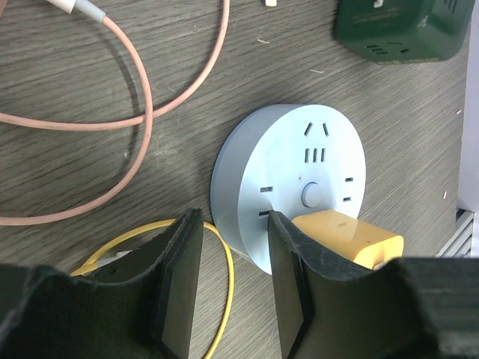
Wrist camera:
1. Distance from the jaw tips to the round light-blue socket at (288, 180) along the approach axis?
The along-axis distance from the fingertips to the round light-blue socket at (288, 180) works out to 1.7 cm.
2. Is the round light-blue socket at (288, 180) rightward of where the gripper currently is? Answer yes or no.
Yes.
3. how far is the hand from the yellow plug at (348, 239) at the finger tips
From the end effector fingertips to the yellow plug at (348, 239) it is 5.6 cm.
